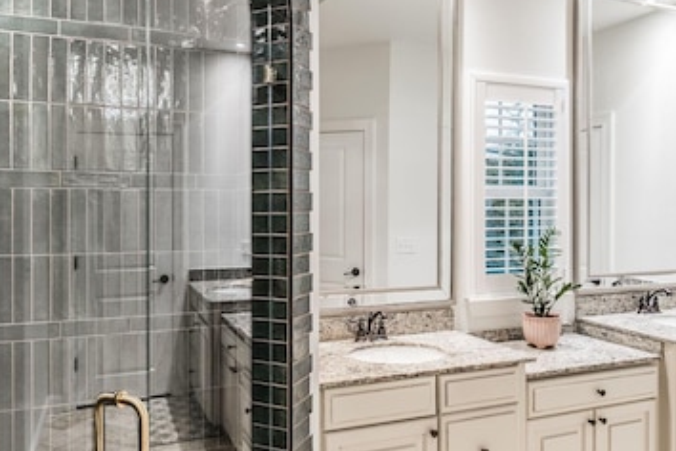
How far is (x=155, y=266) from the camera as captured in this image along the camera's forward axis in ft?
5.97

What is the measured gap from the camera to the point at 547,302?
2.77 meters

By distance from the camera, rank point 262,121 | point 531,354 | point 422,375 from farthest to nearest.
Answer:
point 531,354 → point 422,375 → point 262,121

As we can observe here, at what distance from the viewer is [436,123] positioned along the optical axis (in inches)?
103

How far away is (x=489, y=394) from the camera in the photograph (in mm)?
2197

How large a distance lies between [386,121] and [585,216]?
129 cm

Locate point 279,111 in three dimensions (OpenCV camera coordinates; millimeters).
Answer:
(-183, -347, 1625)

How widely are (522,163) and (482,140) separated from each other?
0.90 feet

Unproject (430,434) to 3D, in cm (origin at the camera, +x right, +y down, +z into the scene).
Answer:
(33, 76, 207)

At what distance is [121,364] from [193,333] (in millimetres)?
267

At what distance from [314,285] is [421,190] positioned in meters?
1.01

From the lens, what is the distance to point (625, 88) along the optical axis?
3.20 meters

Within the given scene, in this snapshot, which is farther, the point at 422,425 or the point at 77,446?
the point at 422,425

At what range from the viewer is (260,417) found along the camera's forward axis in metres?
1.66

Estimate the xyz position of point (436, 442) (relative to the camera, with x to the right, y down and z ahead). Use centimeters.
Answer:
(35, 79, 209)

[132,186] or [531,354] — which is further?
[531,354]

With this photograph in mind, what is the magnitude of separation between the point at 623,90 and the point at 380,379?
90.3 inches

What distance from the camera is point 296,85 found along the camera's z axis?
63.9 inches

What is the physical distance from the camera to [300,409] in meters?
1.68

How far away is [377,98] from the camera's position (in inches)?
97.4

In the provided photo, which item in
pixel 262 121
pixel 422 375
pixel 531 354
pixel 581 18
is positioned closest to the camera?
pixel 262 121

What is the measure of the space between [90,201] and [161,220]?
0.78ft

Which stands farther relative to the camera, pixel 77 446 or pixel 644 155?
pixel 644 155
